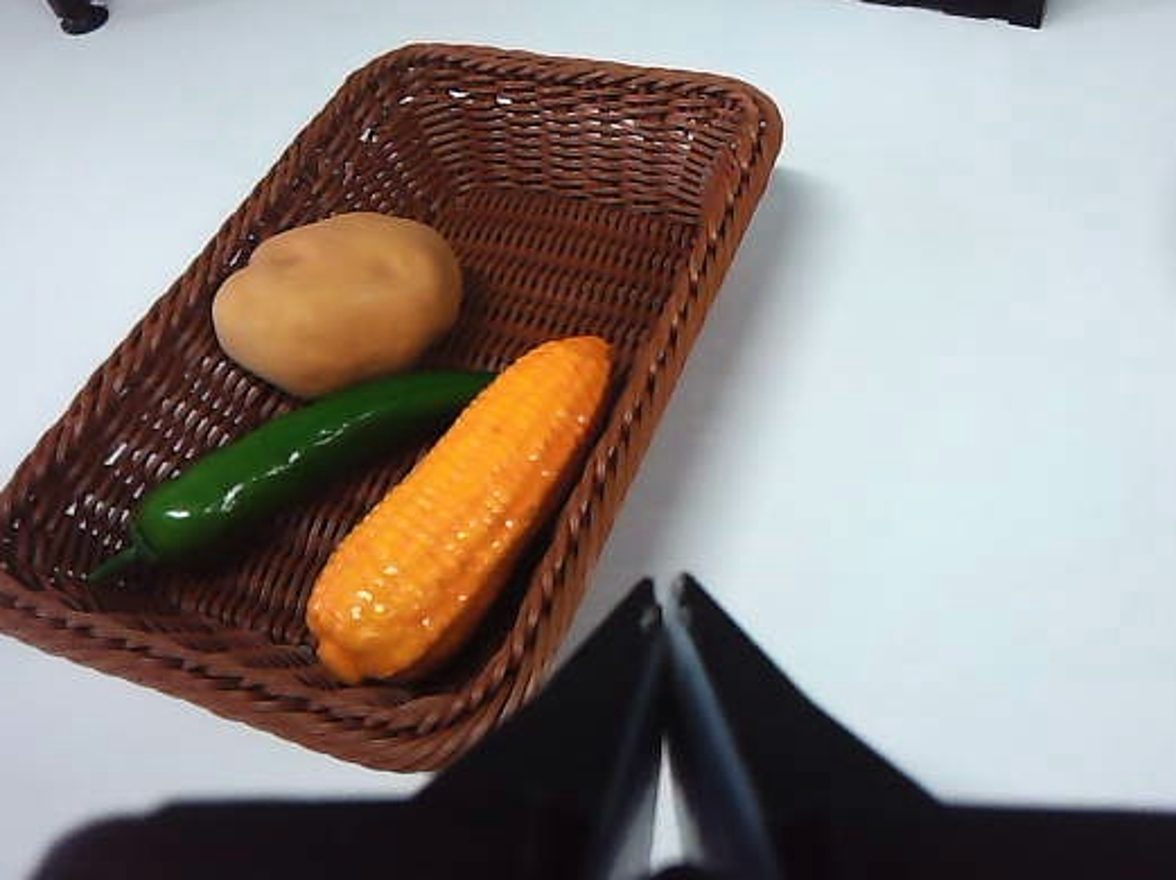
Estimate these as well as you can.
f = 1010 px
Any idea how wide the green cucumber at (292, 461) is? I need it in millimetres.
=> 27 millimetres
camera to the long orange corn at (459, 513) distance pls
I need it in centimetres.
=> 31 centimetres
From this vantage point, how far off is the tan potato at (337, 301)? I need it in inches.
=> 14 inches
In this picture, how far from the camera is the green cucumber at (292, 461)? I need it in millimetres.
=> 350 millimetres
